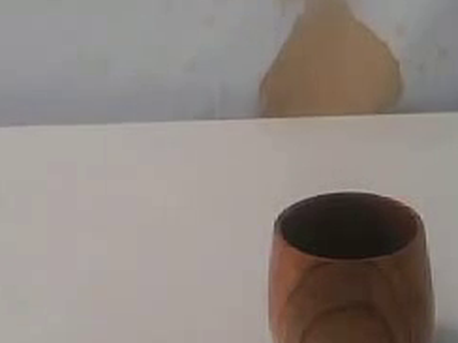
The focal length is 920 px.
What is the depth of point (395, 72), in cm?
75.0
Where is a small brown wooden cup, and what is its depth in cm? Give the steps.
Pixel: (351, 289)
Edges: (269, 296), (432, 296)
Span in the image = 432 - 269 = 163 px
True span: about 7.1 cm
Depth = focal length * true span / span in the image = 920 * 7.1 / 163 = 40.1 cm
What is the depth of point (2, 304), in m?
0.525
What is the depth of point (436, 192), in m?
0.609
